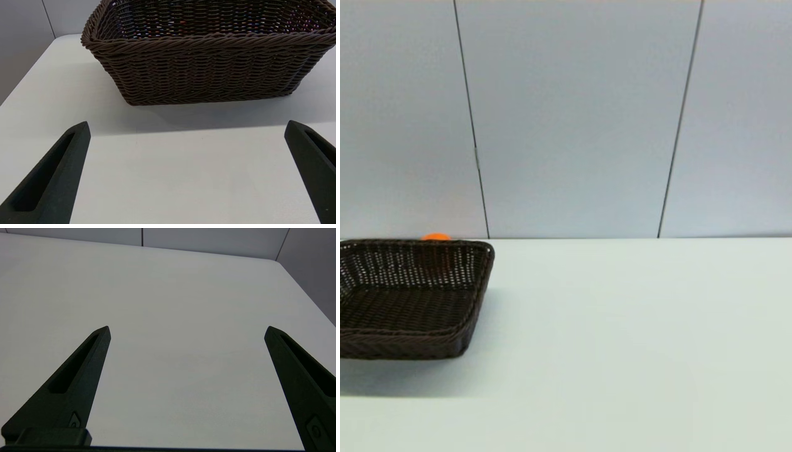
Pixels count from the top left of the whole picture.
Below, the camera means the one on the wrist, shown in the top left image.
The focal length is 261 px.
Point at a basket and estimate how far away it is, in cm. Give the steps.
Position in the image: (216, 60)
Edges: (87, 48), (330, 48)
Apparent size = 330 - 87 = 243 px
True size: about 25.7 cm
Depth = focal length * true size / apparent size = 261 * 25.7 / 243 = 27.6 cm
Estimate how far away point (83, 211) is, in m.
0.234
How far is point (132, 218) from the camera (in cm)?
22.5
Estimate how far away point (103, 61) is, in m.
0.284
